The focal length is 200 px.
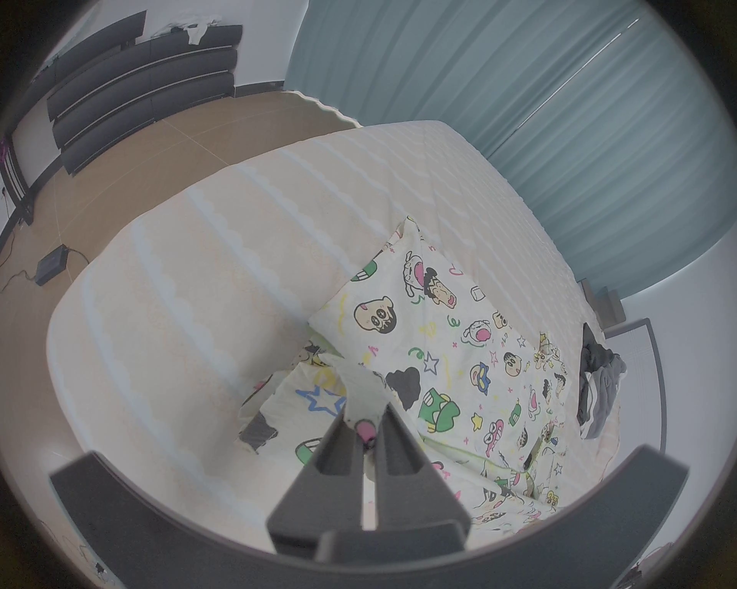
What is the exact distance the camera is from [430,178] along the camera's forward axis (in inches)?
15.56

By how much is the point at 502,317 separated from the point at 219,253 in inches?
15.51

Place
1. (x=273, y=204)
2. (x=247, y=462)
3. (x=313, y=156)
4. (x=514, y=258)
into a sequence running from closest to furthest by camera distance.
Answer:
1. (x=247, y=462)
2. (x=273, y=204)
3. (x=313, y=156)
4. (x=514, y=258)

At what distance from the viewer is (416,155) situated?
0.427 m

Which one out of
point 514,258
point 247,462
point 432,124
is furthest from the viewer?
point 432,124

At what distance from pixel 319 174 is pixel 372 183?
3.49 inches

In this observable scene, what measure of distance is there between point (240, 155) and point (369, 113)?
37.64 inches

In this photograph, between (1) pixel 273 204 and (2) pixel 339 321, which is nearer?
(2) pixel 339 321

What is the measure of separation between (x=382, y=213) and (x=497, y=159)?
125.8 centimetres

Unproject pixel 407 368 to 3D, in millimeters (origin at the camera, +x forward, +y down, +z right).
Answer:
(180, 70, 38)

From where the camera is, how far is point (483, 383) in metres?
0.226

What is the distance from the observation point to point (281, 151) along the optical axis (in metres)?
0.250

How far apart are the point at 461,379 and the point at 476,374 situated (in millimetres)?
30

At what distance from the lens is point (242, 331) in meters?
0.147

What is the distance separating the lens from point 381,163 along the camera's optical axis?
340mm

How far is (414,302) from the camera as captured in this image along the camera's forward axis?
214 millimetres

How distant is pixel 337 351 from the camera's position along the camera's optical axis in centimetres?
16.4

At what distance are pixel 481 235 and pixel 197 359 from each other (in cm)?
50.7

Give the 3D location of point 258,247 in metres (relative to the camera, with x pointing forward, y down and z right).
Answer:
(0.180, -0.046, -0.109)

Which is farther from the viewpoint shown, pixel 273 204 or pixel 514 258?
pixel 514 258

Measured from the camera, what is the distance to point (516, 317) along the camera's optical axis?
1.111ft

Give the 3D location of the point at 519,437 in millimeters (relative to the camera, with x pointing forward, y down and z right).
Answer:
(229, 233, 246)
